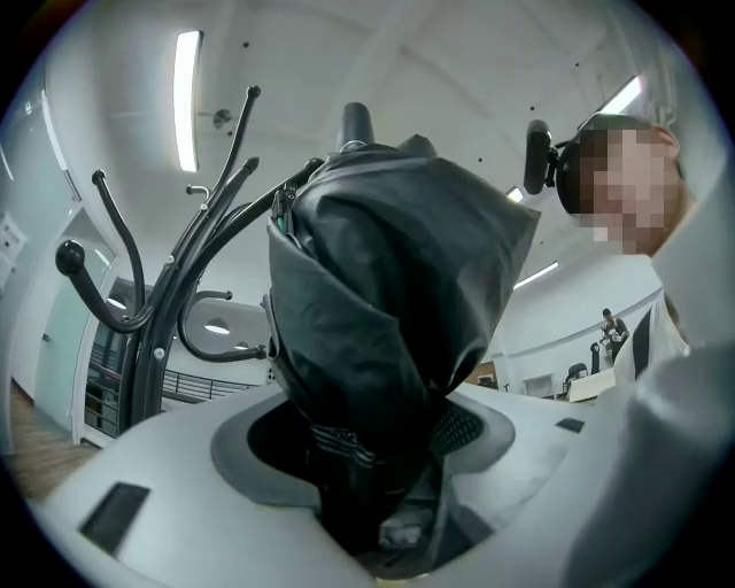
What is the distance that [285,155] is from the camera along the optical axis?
1.877 meters

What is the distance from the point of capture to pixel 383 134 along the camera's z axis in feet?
5.817

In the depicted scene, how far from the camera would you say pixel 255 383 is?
20.001 ft

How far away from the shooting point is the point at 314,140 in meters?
1.780

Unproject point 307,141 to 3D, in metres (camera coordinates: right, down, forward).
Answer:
(-0.790, -1.999, 1.780)

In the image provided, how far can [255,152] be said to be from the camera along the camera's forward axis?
1.711m

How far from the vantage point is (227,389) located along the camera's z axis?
538.2 centimetres

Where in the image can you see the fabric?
(389, 309)

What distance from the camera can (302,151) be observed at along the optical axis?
73.75 inches

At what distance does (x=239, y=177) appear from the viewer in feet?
0.825
